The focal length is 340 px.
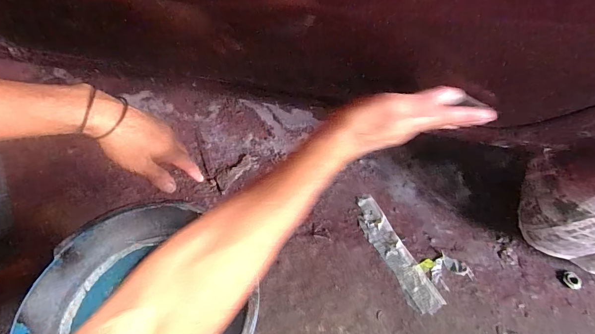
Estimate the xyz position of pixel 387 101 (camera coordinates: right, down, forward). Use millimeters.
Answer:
(85, -62, 323)

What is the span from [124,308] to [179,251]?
5.6cm

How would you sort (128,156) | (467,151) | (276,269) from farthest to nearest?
(467,151), (276,269), (128,156)

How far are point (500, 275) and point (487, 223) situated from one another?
0.344 ft

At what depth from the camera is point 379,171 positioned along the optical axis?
77.1 cm

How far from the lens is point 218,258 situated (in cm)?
28.3

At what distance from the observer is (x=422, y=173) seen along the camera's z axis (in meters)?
0.766

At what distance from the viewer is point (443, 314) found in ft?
2.014

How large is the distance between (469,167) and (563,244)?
236 mm

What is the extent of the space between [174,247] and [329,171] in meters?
0.156

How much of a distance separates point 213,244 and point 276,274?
0.394 meters

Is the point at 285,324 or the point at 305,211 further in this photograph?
the point at 285,324

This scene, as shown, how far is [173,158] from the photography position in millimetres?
458

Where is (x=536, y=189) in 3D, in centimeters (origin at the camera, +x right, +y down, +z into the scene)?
(38.1, 3.6, 54.6)

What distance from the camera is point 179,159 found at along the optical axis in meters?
0.467

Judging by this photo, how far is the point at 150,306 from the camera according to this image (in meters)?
0.263

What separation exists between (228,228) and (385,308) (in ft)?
1.431

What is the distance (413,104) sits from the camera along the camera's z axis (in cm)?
32.7

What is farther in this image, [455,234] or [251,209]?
[455,234]

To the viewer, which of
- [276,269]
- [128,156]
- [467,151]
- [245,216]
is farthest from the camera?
[467,151]

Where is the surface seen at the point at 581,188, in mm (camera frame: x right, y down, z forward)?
(380, 28, 458)

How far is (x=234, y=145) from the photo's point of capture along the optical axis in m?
0.806
